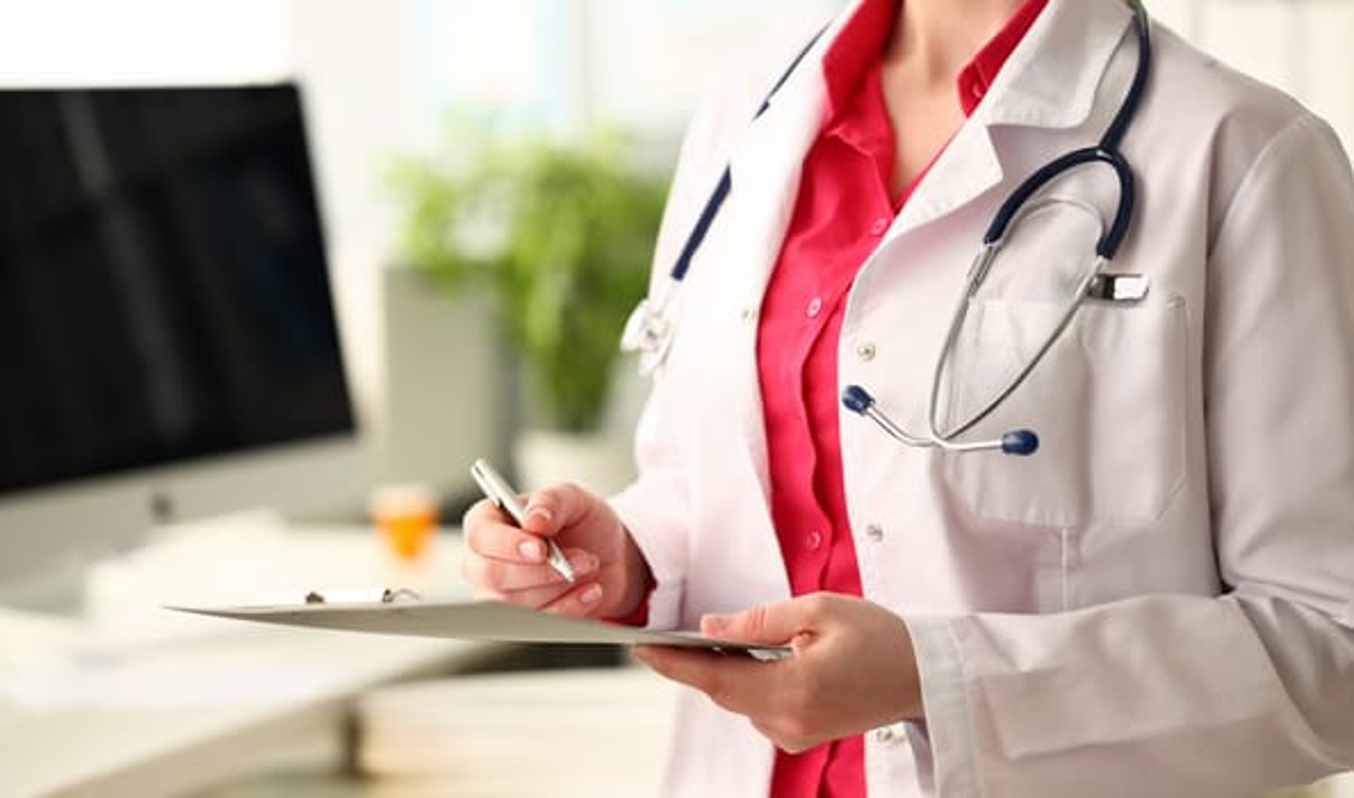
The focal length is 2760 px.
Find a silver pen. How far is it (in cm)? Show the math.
Position in the image: (516, 511)
Edges: (475, 461), (575, 580)
Size in the image = sqrt((575 - 475)**2 + (580 - 461)**2) = 155 px
Real size ~ 8.3 cm
Depth = focal length * real size / size in the image = 2760 * 8.3 / 155 = 147.8 cm
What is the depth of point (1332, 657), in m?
1.356
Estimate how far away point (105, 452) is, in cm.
205.8
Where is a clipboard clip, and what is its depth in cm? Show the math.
Position in the image: (363, 596)
Edges: (304, 600), (420, 596)
Size in the image = sqrt((420 - 304)**2 + (600 - 596)**2) = 116 px
Real size ~ 5.9 cm
Depth = focal length * real size / size in the image = 2760 * 5.9 / 116 = 140.4 cm
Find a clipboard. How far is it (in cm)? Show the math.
Position in the image: (463, 623)
Edges: (176, 609), (787, 646)
Size in the image = sqrt((787 - 176)**2 + (646 - 609)**2) = 612 px
Real size ~ 28.9 cm
Depth = focal length * real size / size in the image = 2760 * 28.9 / 612 = 130.3 cm
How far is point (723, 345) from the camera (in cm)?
149.3
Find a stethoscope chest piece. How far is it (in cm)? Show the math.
Position in the image: (648, 334)
Edges: (646, 375), (650, 299)
Size in the image = sqrt((650 - 646)**2 + (375 - 299)**2) = 76 px
Real size ~ 4.3 cm
Depth = focal length * real size / size in the image = 2760 * 4.3 / 76 = 156.2 cm
